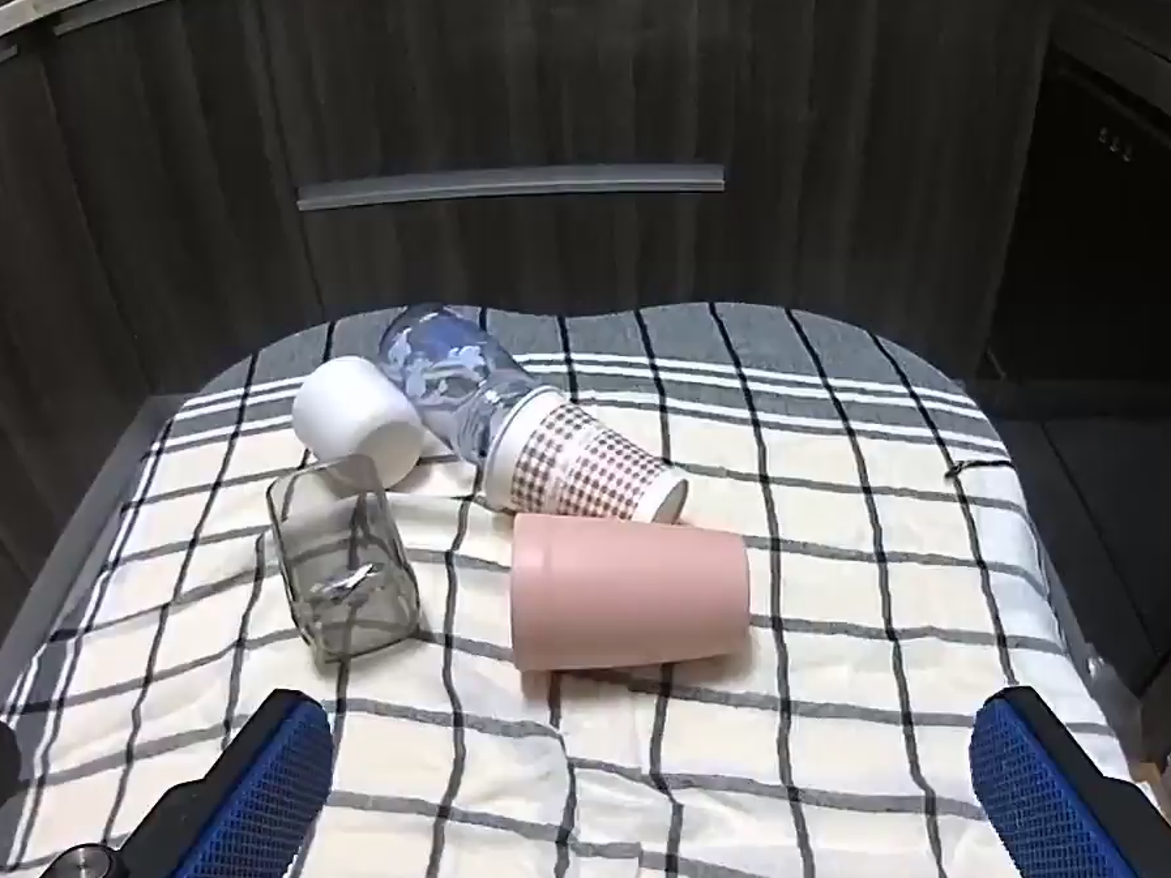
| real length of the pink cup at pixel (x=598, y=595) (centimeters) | 10.4 |
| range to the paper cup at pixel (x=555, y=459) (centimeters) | 41.1 |
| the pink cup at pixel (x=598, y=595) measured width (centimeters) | 6.5 |
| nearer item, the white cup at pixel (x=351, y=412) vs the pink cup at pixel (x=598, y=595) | pink cup |
